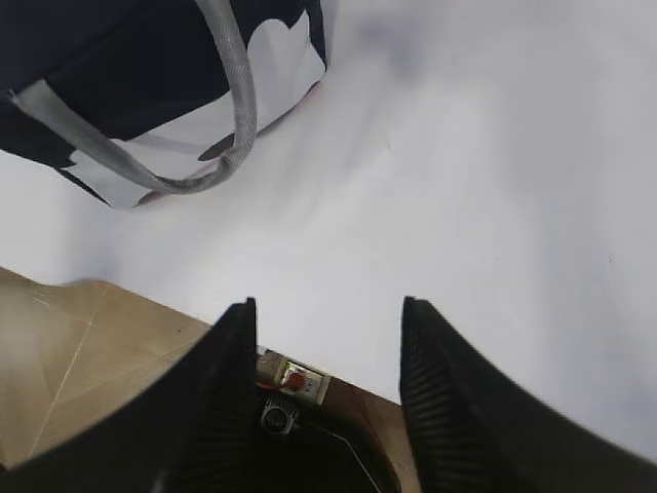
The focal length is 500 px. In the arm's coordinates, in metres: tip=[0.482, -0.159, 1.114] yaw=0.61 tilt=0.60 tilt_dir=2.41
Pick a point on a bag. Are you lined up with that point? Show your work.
Bag: at (115, 87)
Going straight down, the gripper lands at: (376, 314)
Offset right in the image ≈ -0.136 m
Offset up in the image ≈ 0.130 m
Image right, in the arm's axes = (cos(yaw), sin(yaw)) = (cos(0.61), sin(0.61)) = (0.820, 0.573)
Image up, in the arm's axes = (-sin(yaw), cos(yaw)) = (-0.573, 0.820)
Move = offset right * image right + offset up * image up = -0.136 * (0.820, 0.573) + 0.130 * (-0.573, 0.820) = (-0.186, 0.029) m
Goal = tip + move = (0.482, -0.159) + (-0.186, 0.029) = (0.296, -0.130) m
Length of the move = sqrt((-0.186)^2 + 0.029^2) = 0.188 m
Lined up (within 0.02 m)? 0.188 >= 0.02, so no
